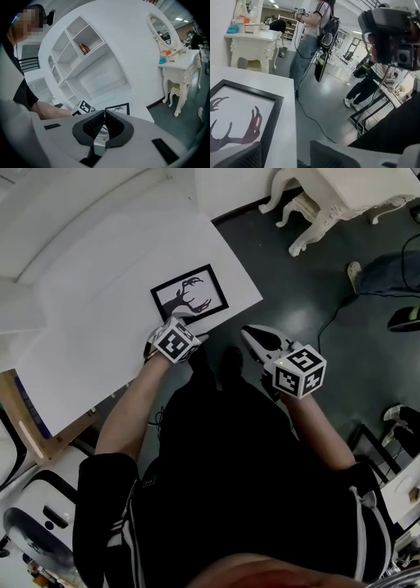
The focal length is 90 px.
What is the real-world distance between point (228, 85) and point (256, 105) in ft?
0.31

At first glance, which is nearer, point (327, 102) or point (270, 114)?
point (270, 114)

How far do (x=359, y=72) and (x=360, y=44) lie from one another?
444.7 cm

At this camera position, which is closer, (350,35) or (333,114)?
(333,114)

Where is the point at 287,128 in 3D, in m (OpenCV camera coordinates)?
(-0.045, 0.075, 0.132)

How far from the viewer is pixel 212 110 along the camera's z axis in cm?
7.7

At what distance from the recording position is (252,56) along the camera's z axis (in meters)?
0.69

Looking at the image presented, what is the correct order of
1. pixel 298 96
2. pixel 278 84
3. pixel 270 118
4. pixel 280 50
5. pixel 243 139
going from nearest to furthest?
pixel 243 139, pixel 270 118, pixel 278 84, pixel 298 96, pixel 280 50

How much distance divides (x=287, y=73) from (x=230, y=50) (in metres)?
1.21

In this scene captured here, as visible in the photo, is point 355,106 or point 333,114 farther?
point 355,106

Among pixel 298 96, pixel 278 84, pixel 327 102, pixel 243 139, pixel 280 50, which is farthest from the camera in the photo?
pixel 280 50

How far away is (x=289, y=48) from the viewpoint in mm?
3460

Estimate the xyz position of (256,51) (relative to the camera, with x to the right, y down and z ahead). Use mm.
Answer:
(-502, -323, 678)

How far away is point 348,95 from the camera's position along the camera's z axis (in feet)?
6.13

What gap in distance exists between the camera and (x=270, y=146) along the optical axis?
3.65 inches

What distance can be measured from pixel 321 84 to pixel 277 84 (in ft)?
6.32

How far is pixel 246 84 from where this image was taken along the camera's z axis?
0.549 feet

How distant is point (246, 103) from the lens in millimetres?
127

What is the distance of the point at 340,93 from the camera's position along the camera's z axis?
2.17 meters

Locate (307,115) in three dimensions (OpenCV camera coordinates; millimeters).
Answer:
(-87, 429, 1168)

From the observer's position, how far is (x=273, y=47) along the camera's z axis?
81.7 cm

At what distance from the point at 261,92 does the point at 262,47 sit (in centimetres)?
69.9

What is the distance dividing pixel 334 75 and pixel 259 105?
3085mm
